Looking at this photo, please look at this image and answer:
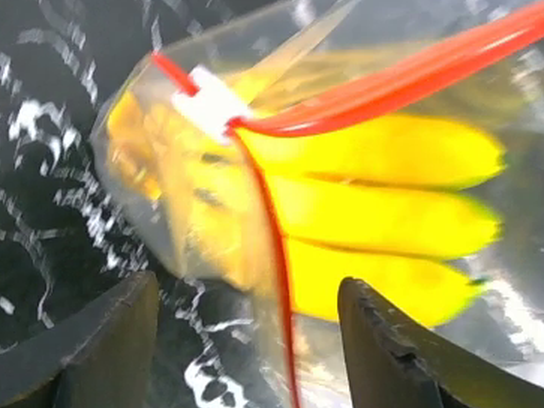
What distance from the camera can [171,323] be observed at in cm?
35.0

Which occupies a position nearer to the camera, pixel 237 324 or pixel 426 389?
pixel 426 389

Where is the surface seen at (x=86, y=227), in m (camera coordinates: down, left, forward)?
(0.014, 0.114, 0.354)

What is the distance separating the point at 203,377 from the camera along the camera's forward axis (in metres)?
0.347

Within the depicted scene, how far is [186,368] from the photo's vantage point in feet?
1.138

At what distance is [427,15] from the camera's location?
40.5cm

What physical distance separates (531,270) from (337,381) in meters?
0.148

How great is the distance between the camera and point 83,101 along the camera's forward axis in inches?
14.47

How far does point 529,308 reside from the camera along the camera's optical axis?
379 millimetres

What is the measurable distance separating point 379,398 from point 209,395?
26.0 centimetres

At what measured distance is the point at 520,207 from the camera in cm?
39.0

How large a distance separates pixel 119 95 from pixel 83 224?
3.34 inches

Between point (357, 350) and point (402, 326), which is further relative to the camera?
point (357, 350)

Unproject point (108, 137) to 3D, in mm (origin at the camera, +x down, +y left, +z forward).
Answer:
(-42, 103, 365)

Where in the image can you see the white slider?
[210, 101]

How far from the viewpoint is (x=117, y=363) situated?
10.9 cm

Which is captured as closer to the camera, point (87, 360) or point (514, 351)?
point (87, 360)

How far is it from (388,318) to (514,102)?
1.100 feet

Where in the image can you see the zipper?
(291, 348)
